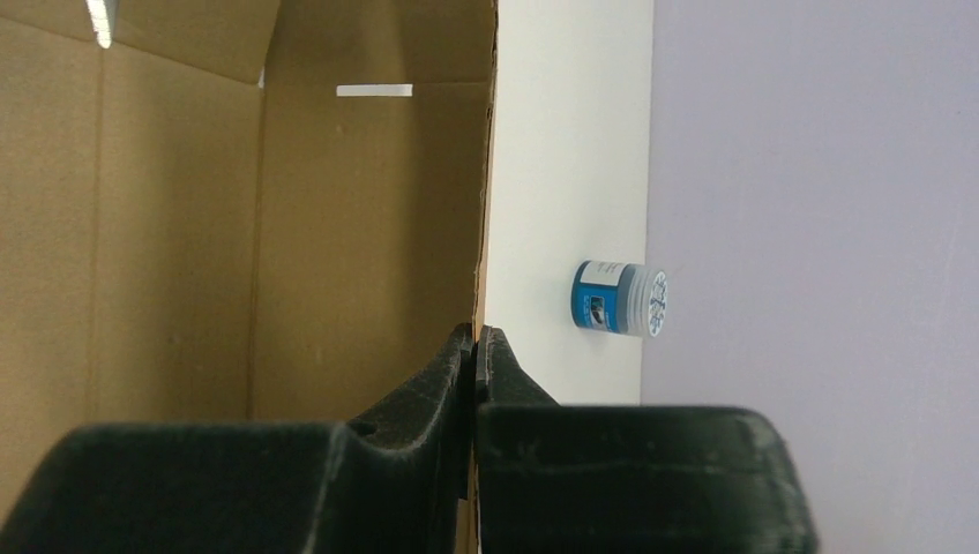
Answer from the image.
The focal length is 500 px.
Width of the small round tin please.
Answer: 3.3 inches
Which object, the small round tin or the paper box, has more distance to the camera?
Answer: The small round tin
